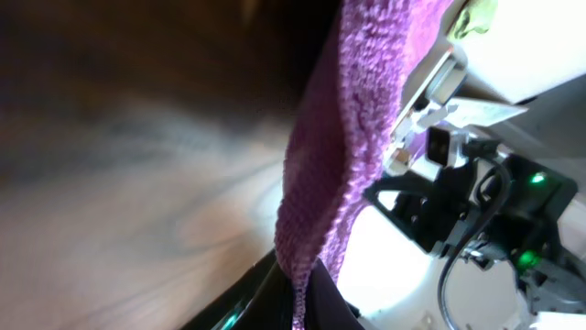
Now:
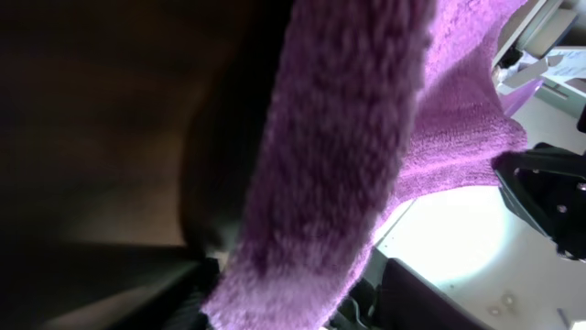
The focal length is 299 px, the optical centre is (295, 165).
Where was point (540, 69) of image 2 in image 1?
[443, 114]
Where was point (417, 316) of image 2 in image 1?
on the gripper
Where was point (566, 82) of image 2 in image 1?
[463, 127]
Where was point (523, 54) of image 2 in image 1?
[430, 101]
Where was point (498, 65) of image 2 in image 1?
[412, 108]
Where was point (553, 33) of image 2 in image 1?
[450, 87]
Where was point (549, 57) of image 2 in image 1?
[449, 105]
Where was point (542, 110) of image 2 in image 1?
hidden
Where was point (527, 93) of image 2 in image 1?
hidden
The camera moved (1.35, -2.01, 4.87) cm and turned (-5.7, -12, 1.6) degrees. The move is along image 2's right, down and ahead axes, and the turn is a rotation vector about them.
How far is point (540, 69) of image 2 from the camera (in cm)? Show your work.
In image 1: (443, 114)
Lens distortion: small
Without the rotation = (443, 114) rotated by (5.7, 12, -1.6) degrees = (534, 67)
Disparity in x = 534 - 540 = -6 px, too small to triangulate
Depth by eye: about 105.9 cm
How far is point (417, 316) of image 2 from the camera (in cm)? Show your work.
In image 1: it moves with the camera, so can't triangulate
Depth by eye: about 6.1 cm
